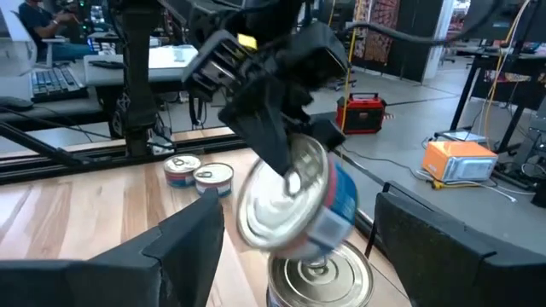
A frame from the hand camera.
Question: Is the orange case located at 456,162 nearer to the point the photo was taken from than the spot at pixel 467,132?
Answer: Yep.

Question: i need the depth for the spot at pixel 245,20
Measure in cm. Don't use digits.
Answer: Twenty-nine centimetres.

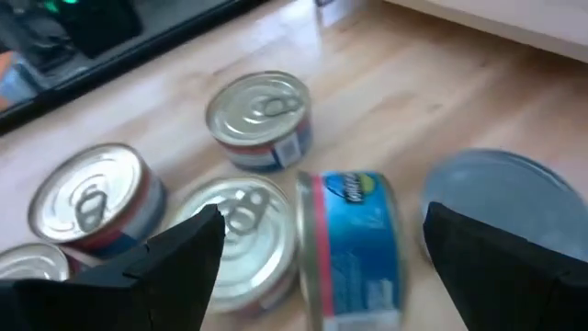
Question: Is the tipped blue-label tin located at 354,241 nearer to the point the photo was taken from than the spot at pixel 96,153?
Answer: Yep.

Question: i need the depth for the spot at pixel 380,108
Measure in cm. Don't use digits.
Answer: Twenty-seven centimetres.

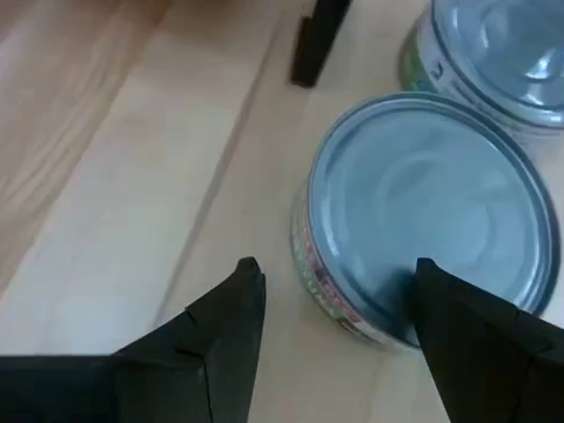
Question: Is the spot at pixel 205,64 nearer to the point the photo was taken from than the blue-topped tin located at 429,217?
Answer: Nope.

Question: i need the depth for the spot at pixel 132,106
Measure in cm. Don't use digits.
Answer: Fourteen centimetres.

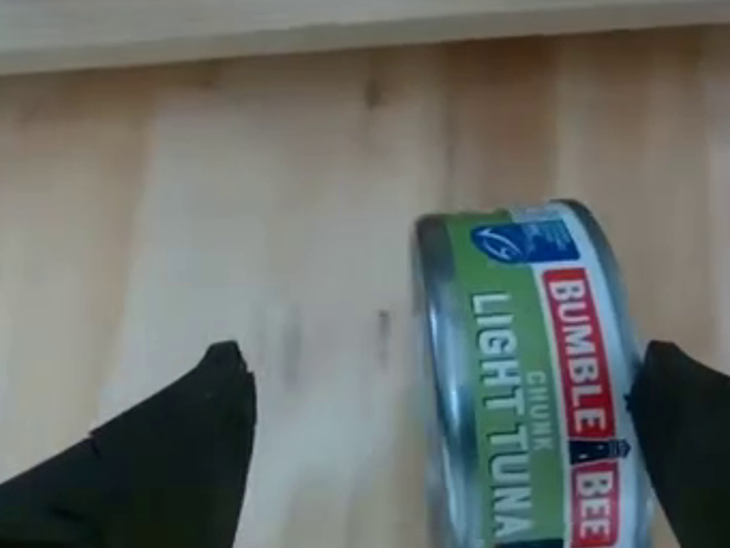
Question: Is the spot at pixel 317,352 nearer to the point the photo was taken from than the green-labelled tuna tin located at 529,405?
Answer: Nope.

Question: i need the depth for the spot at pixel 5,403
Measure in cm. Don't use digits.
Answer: Twenty-one centimetres.

